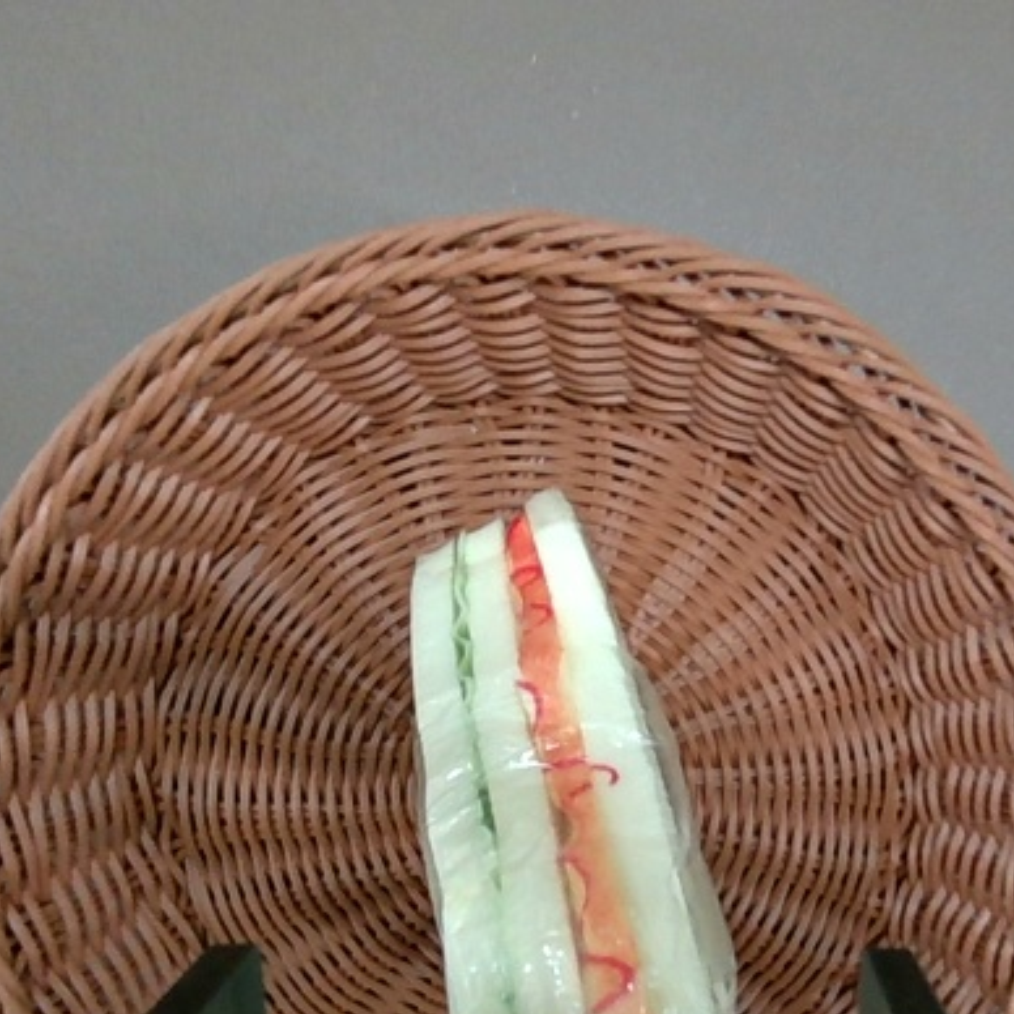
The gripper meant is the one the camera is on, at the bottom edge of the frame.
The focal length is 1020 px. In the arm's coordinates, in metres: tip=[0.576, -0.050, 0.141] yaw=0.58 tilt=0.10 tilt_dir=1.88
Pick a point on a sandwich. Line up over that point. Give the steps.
Sandwich: pixel (560, 834)
Where the gripper would land: (576, 906)
Gap right in the picture: about -0.003 m
Gap up in the picture: about 0.012 m
Picture right, in the arm's axes = (cos(yaw), sin(yaw)) = (cos(0.58), sin(0.58)) = (0.836, 0.548)
Picture up, in the arm's axes = (-sin(yaw), cos(yaw)) = (-0.548, 0.836)
Move = gap right * picture right + gap up * picture up = -0.003 * (0.836, 0.548) + 0.012 * (-0.548, 0.836) = (-0.009, 0.008) m
Target = tip + move = (0.576, -0.050) + (-0.009, 0.008) = (0.567, -0.042) m
Length of the move = sqrt((-0.009)^2 + 0.008^2) = 0.012 m
Lined up to begin with (within 0.02 m)? 0.012 < 0.02, so yes
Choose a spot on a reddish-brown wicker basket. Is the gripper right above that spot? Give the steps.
Reddish-brown wicker basket: pixel (194, 654)
Where the gripper would land: (576, 906)
Gap right in the picture: about -0.113 m
Gap up in the picture: about 0.042 m
Picture right, in the arm's axes = (cos(yaw), sin(yaw)) = (cos(0.58), sin(0.58)) = (0.836, 0.548)
Picture up, in the arm's axes = (-sin(yaw), cos(yaw)) = (-0.548, 0.836)
Move = gap right * picture right + gap up * picture up = -0.113 * (0.836, 0.548) + 0.042 * (-0.548, 0.836) = (-0.117, -0.027) m
Target = tip + move = (0.576, -0.050) + (-0.117, -0.027) = (0.459, -0.077) m
Length of the move = sqrt((-0.117)^2 + (-0.027)^2) = 0.120 m
Lined up (within 0.02 m)? 0.120 >= 0.02, so no
